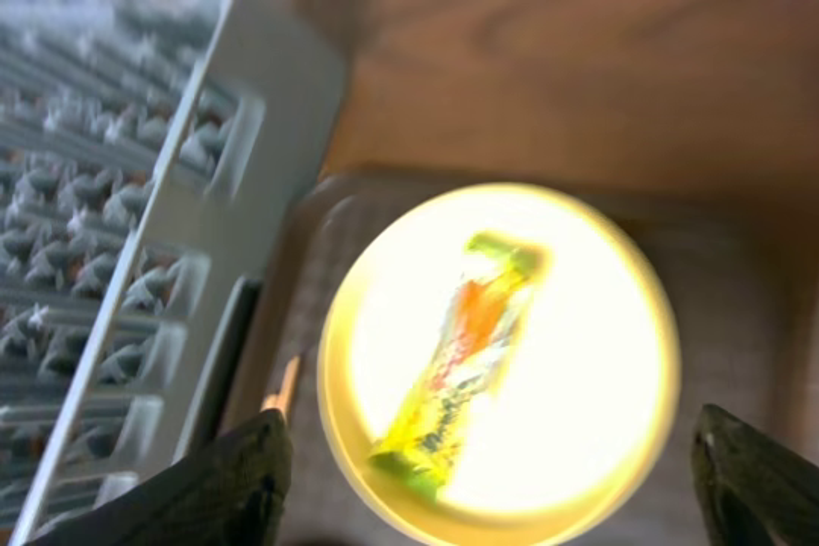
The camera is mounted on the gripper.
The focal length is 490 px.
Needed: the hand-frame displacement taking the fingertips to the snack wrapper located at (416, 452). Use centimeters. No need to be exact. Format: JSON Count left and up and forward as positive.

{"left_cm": 4, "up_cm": -13, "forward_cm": 13}

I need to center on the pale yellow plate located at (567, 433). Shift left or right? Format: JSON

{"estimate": "right"}

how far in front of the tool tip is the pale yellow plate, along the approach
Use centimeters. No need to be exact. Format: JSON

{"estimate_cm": 12}

